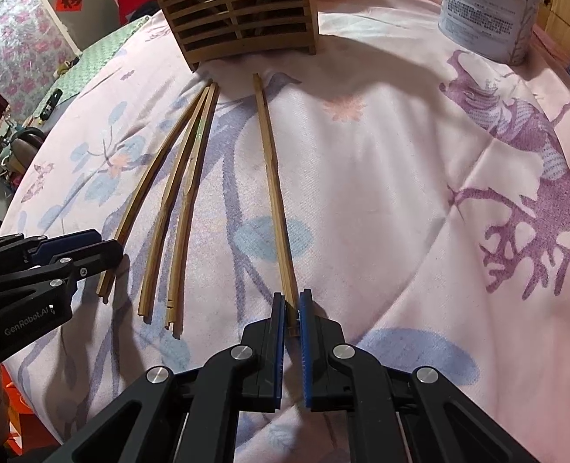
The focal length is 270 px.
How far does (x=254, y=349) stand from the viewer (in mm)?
80

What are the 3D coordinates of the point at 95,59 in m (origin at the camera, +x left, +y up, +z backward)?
(1.277, 1.139, -1.171)

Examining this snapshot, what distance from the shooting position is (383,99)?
173mm

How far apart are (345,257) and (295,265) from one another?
0.084 ft

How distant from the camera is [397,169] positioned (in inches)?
5.73

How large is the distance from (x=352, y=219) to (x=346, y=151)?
0.05m

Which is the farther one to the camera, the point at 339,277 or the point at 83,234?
the point at 83,234

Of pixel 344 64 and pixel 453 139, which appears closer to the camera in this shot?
pixel 453 139

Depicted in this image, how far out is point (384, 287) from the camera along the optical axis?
0.12m

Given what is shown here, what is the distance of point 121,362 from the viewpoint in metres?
0.13

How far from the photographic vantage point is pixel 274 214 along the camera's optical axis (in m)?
0.15

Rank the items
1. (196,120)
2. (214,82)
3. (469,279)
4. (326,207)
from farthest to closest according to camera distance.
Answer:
1. (214,82)
2. (196,120)
3. (326,207)
4. (469,279)

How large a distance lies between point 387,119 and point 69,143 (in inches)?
14.49

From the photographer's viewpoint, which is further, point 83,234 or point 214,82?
point 214,82

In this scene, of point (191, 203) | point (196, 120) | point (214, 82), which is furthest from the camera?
point (214, 82)

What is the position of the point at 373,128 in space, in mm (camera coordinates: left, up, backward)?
(-58, 69, -162)

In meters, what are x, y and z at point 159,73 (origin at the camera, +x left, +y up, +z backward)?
(0.158, 0.196, -0.266)

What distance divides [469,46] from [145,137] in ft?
1.18

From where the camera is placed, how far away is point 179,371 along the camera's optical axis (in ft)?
0.40

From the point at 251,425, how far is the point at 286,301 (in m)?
0.07

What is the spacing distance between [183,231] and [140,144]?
11.5cm

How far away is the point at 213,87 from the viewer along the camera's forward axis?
0.705 feet

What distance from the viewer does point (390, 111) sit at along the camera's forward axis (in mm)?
166
